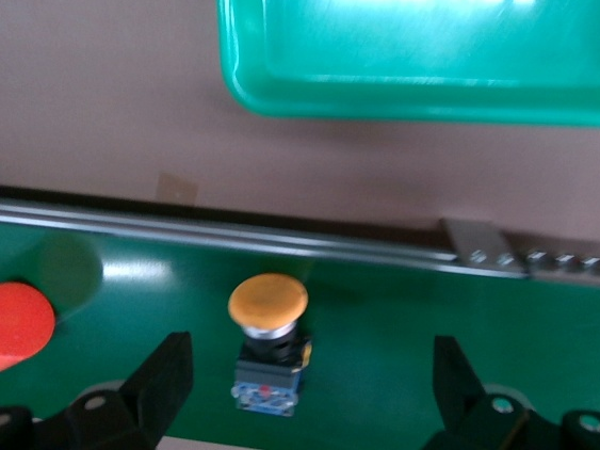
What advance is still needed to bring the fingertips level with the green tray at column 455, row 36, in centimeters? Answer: 9.8
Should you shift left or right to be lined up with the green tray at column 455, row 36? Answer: right
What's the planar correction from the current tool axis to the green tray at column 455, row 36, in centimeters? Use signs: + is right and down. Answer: [7.9, -14.4]
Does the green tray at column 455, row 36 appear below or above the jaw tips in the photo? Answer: above
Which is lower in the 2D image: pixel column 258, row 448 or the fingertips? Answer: pixel column 258, row 448
